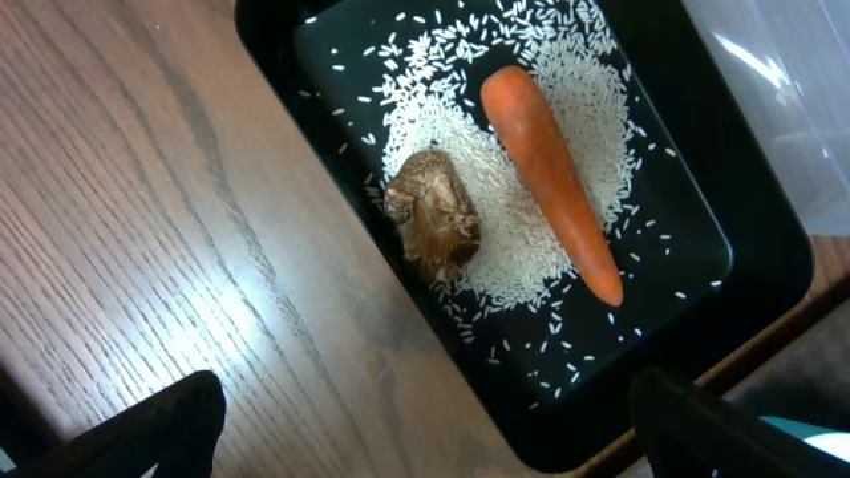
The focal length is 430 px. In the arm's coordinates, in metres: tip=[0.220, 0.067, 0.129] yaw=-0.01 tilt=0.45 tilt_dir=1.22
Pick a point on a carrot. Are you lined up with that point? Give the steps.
Carrot: pixel (551, 179)
Spot straight below the gripper: (385, 292)
Gap right in the picture: about 0.080 m
Gap up in the picture: about 0.061 m
Picture right, in the arm's axes = (cos(yaw), sin(yaw)) = (cos(-0.01), sin(-0.01)) = (1.000, -0.010)
Picture up, in the arm's axes = (-sin(yaw), cos(yaw)) = (0.010, 1.000)
Move = gap right * picture right + gap up * picture up = 0.080 * (1.000, -0.010) + 0.061 * (0.010, 1.000) = (0.081, 0.060) m
Target = tip + move = (0.220, 0.067) + (0.081, 0.060) = (0.301, 0.127) m
Distance to move = sqrt(0.081^2 + 0.060^2) = 0.101 m
Lined up (within 0.02 m)? 0.101 >= 0.02, so no
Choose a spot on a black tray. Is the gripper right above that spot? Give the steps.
Black tray: pixel (744, 227)
Spot straight below the gripper: (385, 292)
Gap right in the picture: about 0.202 m
Gap up in the picture: about 0.037 m
Picture right, in the arm's axes = (cos(yaw), sin(yaw)) = (cos(-0.01), sin(-0.01)) = (1.000, -0.010)
Picture up, in the arm's axes = (-sin(yaw), cos(yaw)) = (0.010, 1.000)
Move = gap right * picture right + gap up * picture up = 0.202 * (1.000, -0.010) + 0.037 * (0.010, 1.000) = (0.202, 0.035) m
Target = tip + move = (0.220, 0.067) + (0.202, 0.035) = (0.422, 0.102) m
Distance to move = sqrt(0.202^2 + 0.035^2) = 0.205 m
Lined up (within 0.02 m)? 0.205 >= 0.02, so no
